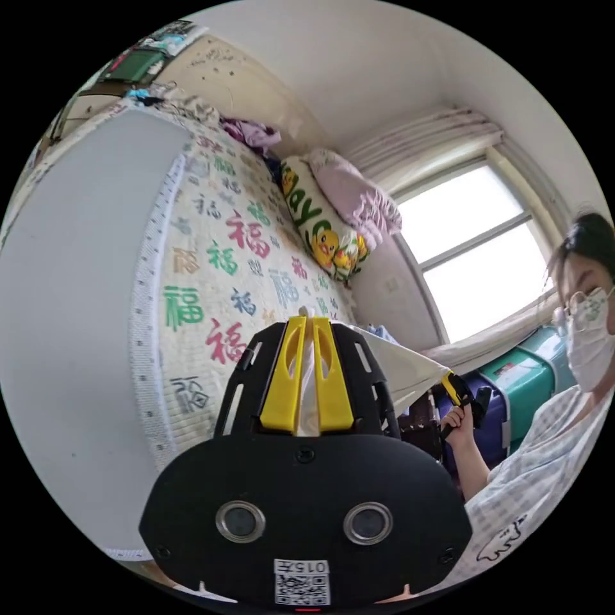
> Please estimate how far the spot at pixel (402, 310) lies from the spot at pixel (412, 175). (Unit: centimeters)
~111.2 centimeters.
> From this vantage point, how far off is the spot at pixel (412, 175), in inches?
~41.7 inches.
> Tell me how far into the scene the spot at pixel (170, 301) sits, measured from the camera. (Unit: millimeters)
~292 millimeters.
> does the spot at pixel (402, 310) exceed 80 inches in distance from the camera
No.
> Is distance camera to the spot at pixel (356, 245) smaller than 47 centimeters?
No.
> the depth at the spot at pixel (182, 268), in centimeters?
~33.5 centimeters.
